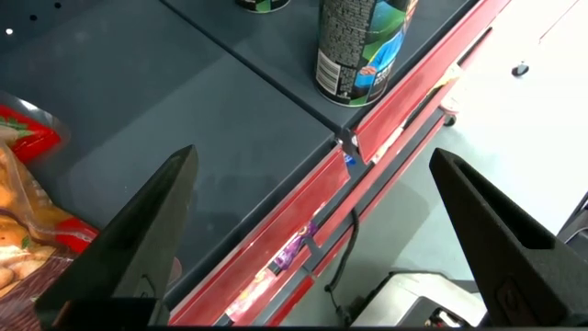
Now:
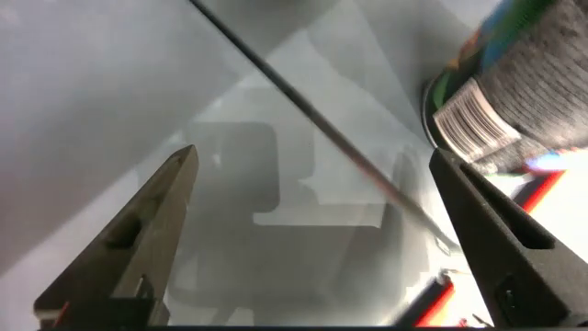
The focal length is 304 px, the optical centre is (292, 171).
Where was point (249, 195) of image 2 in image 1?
[219, 121]
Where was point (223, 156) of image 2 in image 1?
[205, 104]
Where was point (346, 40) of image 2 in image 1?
[272, 46]
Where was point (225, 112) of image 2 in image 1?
[205, 83]
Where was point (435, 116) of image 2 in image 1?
[316, 77]
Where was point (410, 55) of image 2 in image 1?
[307, 51]
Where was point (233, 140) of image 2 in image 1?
[210, 96]
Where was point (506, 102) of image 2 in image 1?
[328, 51]
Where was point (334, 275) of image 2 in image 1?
[266, 153]
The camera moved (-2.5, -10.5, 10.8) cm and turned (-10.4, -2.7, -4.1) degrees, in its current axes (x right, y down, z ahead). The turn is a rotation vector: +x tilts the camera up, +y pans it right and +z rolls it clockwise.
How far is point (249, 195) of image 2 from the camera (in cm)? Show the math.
In image 1: (219, 121)
Lens distortion: small
Without the rotation = (219, 121) rotated by (10.4, 2.7, 4.1) degrees = (237, 58)
Parallax in y = 58 - 195 = -137 px
Pixels from centre = 58 - 171 = -113 px
Depth = (focal length * move down - pixels from centre * move ahead) / parallax = (304 * (-10.5) - (-113) * 10.8) / (-137) = (-3192 - (-1220.4)) / (-137) = -1971.6 / (-137) = 14.4 cm
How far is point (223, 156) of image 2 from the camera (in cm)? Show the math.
In image 1: (205, 104)
Lens distortion: small
Without the rotation = (205, 104) rotated by (10.4, 2.7, 4.1) degrees = (223, 38)
Parallax in y = 38 - 156 = -118 px
Pixels from centre = 38 - 171 = -133 px
Depth = (focal length * move down - pixels from centre * move ahead) / parallax = (304 * (-10.5) - (-133) * 10.8) / (-118) = (-3192 - (-1436.4)) / (-118) = -1755.6 / (-118) = 14.9 cm
